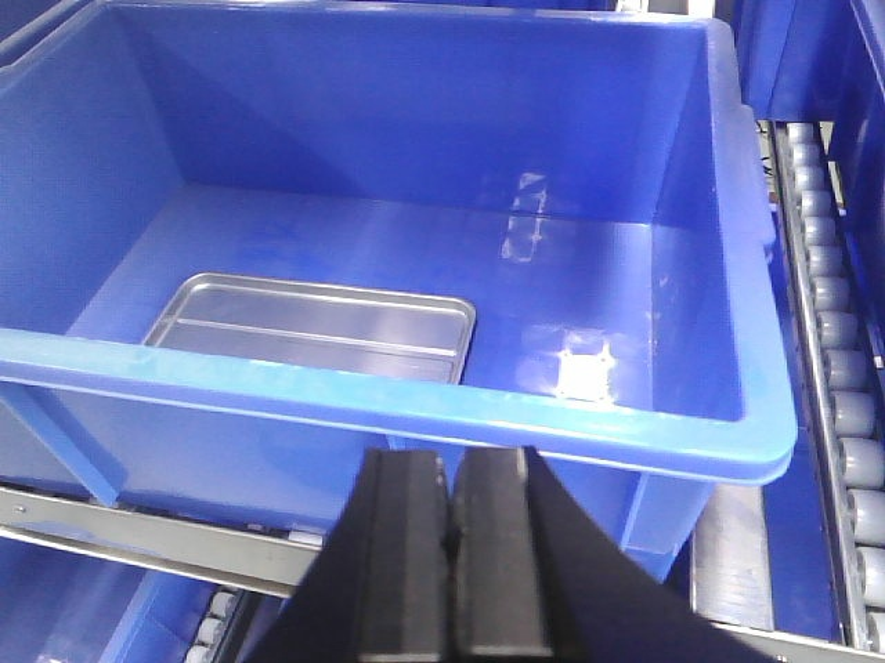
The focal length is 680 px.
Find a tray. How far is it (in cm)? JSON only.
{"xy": [315, 329], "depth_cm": 50.7}
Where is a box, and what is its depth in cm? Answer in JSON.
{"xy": [414, 399], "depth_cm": 25.4}
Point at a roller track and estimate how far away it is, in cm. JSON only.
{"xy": [830, 347], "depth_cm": 48.0}
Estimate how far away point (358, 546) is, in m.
0.087
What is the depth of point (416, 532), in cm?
9.0
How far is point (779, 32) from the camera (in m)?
0.598
